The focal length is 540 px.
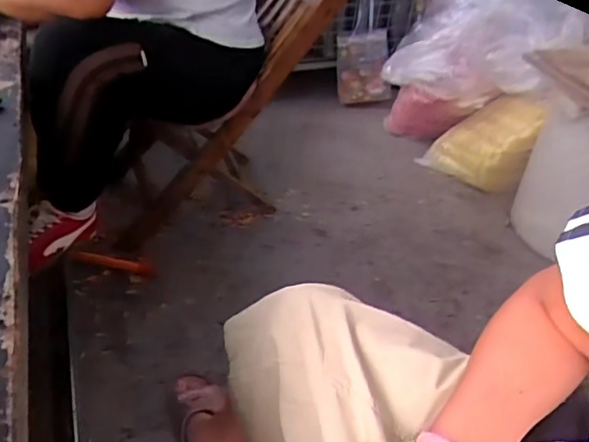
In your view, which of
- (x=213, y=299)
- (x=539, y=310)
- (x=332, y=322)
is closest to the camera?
(x=539, y=310)

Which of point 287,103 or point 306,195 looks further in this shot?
point 287,103

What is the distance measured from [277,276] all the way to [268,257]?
0.06 metres

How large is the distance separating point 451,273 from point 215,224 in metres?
0.59

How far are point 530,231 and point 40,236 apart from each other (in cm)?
113.6

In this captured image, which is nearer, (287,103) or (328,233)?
(328,233)

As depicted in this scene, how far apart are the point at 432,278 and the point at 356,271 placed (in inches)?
7.24

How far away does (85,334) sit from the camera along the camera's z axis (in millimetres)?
1090

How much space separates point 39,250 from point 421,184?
1007 millimetres

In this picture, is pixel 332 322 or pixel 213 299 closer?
pixel 332 322

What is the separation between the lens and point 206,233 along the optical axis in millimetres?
1324

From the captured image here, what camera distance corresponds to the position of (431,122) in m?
1.63

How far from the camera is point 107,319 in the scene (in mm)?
1129

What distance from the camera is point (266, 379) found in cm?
68.2

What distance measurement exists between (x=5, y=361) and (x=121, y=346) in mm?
670

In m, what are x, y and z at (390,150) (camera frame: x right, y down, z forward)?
(0.295, -0.216, 1.649)

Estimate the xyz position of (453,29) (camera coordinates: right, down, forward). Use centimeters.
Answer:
(44.9, -54.2, 152.2)

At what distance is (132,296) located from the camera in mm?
1182

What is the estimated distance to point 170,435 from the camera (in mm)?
972

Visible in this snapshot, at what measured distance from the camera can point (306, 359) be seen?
0.61m

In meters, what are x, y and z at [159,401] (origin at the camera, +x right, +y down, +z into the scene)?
(-0.255, 0.341, 1.019)

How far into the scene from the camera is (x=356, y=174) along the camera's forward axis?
1573mm

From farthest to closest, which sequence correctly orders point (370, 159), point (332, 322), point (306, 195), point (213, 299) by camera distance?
point (370, 159) → point (306, 195) → point (213, 299) → point (332, 322)
